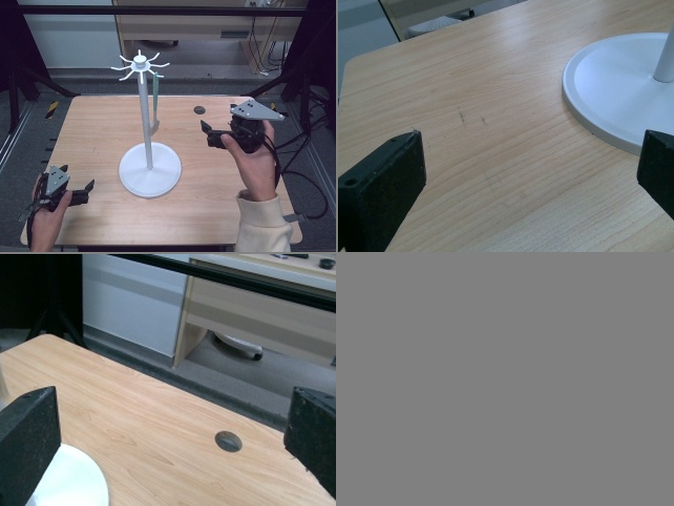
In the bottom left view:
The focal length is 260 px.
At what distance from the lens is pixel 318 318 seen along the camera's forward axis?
4.097 feet

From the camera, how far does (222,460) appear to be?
0.449 m

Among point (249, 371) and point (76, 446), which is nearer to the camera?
point (76, 446)

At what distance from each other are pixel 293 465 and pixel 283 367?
1557 millimetres

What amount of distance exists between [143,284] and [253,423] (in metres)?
1.201

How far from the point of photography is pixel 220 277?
1.024 meters

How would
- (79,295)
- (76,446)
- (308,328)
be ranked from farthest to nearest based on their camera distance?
(79,295) → (308,328) → (76,446)

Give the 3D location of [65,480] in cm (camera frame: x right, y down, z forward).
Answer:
(-14.5, 14.2, 36.4)

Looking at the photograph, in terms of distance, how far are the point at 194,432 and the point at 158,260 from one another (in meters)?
0.856

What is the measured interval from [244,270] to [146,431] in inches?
41.16

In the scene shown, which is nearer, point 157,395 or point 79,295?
point 157,395

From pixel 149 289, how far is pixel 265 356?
1.003 m

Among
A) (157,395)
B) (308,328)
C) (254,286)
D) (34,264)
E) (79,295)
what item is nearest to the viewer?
(157,395)

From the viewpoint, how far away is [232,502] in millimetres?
390

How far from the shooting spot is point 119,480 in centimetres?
38.9

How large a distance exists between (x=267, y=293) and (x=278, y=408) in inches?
29.57

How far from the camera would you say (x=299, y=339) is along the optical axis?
1.326m

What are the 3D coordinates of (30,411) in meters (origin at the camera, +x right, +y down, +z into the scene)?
(-0.040, 0.009, 0.074)

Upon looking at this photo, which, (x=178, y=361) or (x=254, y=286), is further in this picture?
(x=178, y=361)

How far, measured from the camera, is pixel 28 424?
0.238ft

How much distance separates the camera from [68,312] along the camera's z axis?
1.481m

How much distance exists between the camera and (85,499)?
0.346 meters

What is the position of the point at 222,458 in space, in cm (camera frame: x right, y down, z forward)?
(9.2, 13.2, 45.2)
